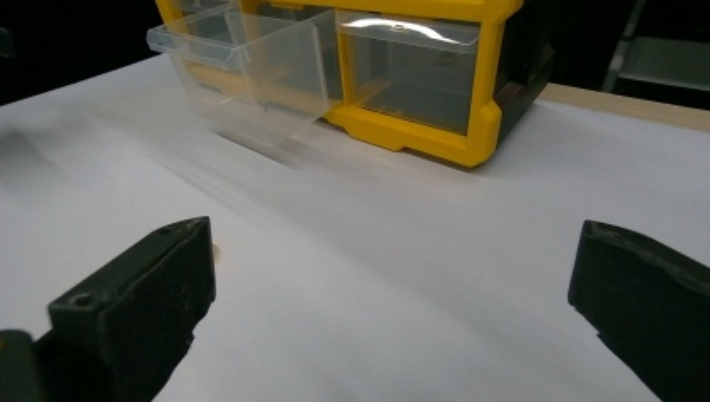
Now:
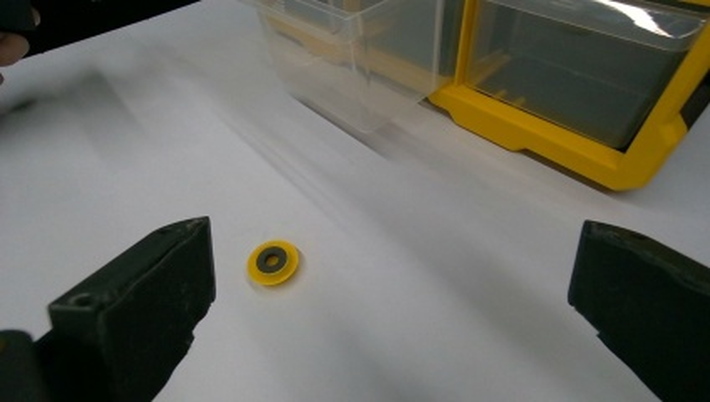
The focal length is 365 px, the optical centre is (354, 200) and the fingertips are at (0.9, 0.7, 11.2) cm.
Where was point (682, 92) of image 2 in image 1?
[485, 83]
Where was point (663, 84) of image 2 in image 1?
[472, 80]
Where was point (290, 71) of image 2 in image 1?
[205, 110]
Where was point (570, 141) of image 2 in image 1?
[433, 135]
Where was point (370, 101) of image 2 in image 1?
[272, 125]
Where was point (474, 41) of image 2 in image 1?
[354, 69]
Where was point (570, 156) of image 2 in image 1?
[435, 146]
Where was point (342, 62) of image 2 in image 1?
[252, 101]
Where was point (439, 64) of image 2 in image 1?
[327, 90]
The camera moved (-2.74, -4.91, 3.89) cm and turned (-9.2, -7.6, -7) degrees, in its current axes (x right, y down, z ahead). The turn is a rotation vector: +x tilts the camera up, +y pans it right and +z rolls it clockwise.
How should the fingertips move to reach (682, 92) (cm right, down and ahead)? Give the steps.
In image 1: (485, 83)
Lens distortion: small
Without the rotation = (485, 83) rotated by (9.2, 7.6, 7) degrees = (573, 27)
Disparity in x = 573 - 682 = -109 px
Pixels from centre = 573 - 354 = 219 px
Depth = (focal length * move right - pixels from centre * move ahead) / disparity = (365 * (-2.74) - 219 * 3.89) / (-109) = (-1000.1 - 851.91) / (-109) = -1852.01 / (-109) = 17.0 cm
Right of the camera = (x - centre x) * depth / focal length = (682 - 354) * 17.0 / 365 = 15.3 cm
Down from the camera = (y - centre y) * depth / focal length = (92 - 200) * 17.0 / 365 = -5.0 cm
From the fingertips = (right, down, depth) - fingertips = (15.3, -5.0, 17.0) - (0.9, 0.7, 11.2) = (14.4, -5.7, 5.8) cm
Would closing now pinch that exact spot? no
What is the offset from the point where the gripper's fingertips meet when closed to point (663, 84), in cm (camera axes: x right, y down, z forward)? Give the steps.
In image 1: (472, 80)
Lens distortion: small
Without the rotation = (472, 80) rotated by (9.2, 7.6, 7) degrees = (559, 22)
Disparity in x = 559 - 663 = -104 px
Pixels from centre = 559 - 354 = 205 px
Depth = (focal length * move right - pixels from centre * move ahead) / disparity = (365 * (-2.74) - 205 * 3.89) / (-104) = (-1000.1 - 797.45) / (-104) = -1797.55 / (-104) = 17.3 cm
Right of the camera ~ 14.8 cm
Down from the camera ~ -5.6 cm
From the fingertips = (right, down, depth) - fingertips = (14.8, -5.6, 17.3) - (0.9, 0.7, 11.2) = (13.9, -6.3, 6.1) cm
Would closing now pinch that exact spot? no
